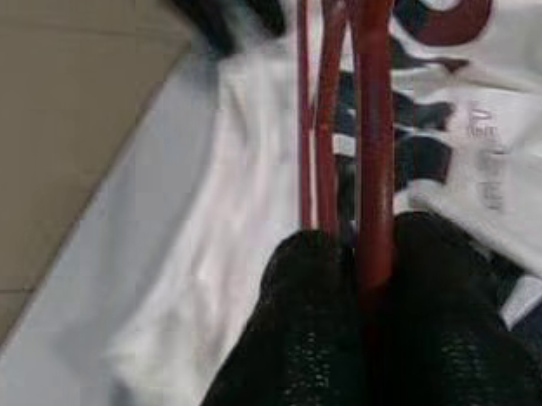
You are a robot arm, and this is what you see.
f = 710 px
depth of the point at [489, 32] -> 43.2cm
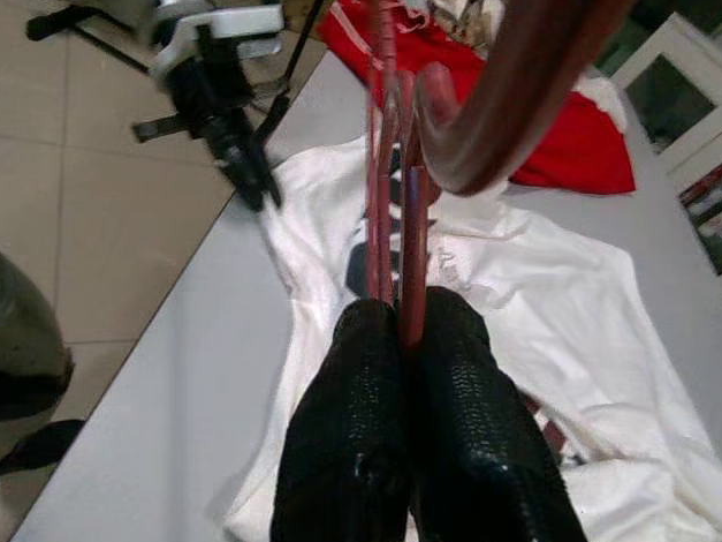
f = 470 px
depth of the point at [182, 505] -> 23.4cm
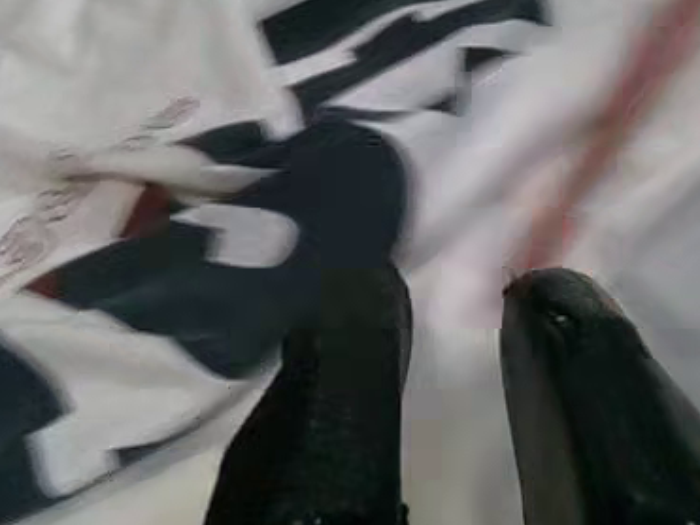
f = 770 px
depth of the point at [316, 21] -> 24.7cm
